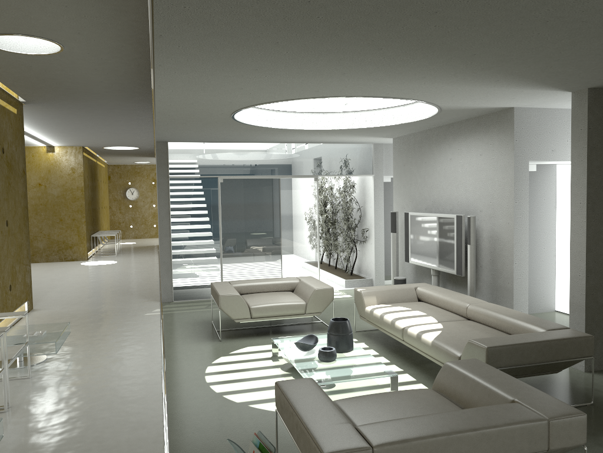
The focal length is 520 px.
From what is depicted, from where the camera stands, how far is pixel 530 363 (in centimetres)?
409

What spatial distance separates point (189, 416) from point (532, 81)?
13.3ft

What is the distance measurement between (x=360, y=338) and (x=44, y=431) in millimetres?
3609

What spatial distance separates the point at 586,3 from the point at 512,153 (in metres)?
3.41

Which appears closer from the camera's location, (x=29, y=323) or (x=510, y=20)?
(x=510, y=20)

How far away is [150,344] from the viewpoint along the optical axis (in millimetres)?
6285

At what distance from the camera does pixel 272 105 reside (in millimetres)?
7030

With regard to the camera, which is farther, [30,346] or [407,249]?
[407,249]

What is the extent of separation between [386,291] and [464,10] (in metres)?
4.22

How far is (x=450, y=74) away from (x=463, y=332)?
2.36 meters

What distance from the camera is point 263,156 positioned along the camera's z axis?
361 inches

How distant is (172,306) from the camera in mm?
8494

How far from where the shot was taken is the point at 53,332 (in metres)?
5.77

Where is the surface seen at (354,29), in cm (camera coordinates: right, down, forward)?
(31, -114, 302)

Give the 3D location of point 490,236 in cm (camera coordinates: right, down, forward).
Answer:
(231, 12, 638)

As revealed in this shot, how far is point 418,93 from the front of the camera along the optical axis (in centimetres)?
498

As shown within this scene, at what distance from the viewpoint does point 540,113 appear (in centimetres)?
598

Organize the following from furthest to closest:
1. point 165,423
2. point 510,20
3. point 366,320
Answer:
point 366,320, point 165,423, point 510,20

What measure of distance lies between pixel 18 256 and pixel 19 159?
1.51 m

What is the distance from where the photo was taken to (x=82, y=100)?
8146 mm

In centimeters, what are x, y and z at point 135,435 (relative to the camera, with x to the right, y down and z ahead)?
(-123, 155, 388)

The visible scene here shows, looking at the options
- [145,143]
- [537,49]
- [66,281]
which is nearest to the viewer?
[537,49]
